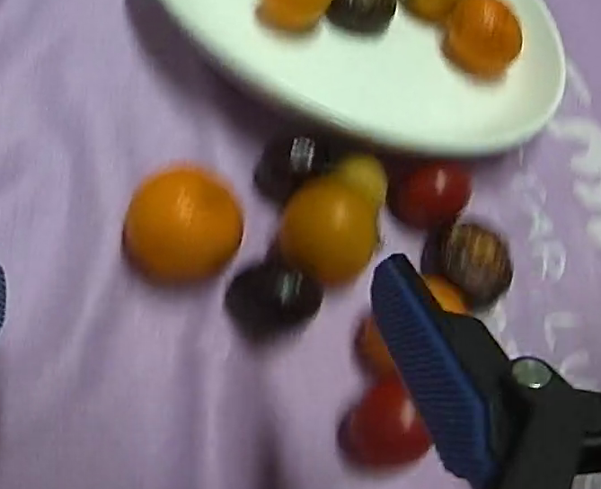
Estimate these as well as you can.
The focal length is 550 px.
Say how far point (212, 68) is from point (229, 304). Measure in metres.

0.12 m

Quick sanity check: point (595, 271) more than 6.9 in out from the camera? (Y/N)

Y

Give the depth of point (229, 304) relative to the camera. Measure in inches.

8 in

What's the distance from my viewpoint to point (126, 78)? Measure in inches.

9 in

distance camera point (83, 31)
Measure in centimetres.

23 cm

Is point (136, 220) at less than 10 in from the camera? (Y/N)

Y

